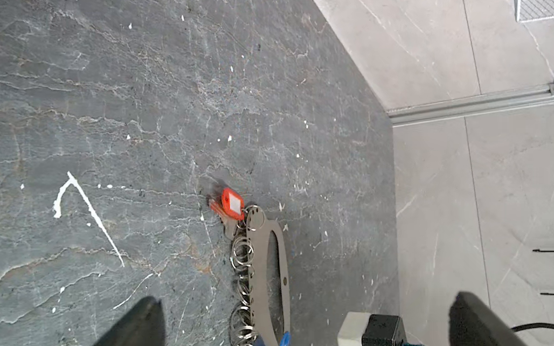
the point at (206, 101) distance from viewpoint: 33.9 cm
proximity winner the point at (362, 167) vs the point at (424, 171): The point at (362, 167)
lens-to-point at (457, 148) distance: 89.3 cm
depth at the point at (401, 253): 91.2 cm
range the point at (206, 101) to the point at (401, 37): 50.4 cm
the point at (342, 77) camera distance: 65.2 cm
